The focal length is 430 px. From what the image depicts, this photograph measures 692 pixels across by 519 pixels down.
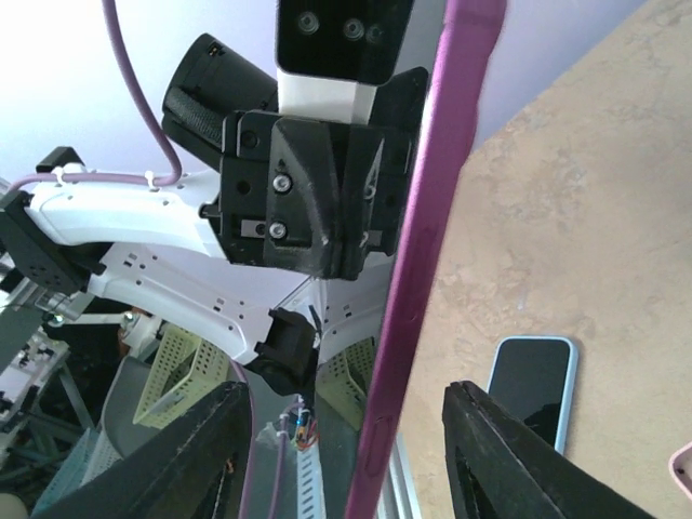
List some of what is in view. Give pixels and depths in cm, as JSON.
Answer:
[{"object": "purple case", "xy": [433, 195], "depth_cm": 6.9}]

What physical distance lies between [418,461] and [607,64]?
22.67 inches

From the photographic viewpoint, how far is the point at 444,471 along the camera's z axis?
40.2 cm

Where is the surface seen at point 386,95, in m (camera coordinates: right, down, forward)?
(0.018, -0.073, 0.192)

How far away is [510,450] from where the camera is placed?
6.5 centimetres

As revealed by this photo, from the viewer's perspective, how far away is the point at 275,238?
18.7cm

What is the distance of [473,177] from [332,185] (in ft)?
1.83

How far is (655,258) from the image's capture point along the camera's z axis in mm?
374

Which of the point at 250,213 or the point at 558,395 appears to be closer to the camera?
the point at 250,213

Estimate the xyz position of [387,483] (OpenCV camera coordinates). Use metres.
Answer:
(0.044, 0.238, 0.443)

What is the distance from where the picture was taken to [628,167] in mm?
453

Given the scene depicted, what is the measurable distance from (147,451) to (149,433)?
3.410 feet

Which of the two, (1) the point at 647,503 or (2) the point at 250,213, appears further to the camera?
(1) the point at 647,503

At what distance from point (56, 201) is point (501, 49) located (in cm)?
64.1

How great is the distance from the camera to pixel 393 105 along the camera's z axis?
0.19 meters

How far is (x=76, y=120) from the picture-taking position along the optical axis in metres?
0.66

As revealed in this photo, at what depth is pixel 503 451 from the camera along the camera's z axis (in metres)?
0.07

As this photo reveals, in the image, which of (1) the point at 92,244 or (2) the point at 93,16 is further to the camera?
(2) the point at 93,16
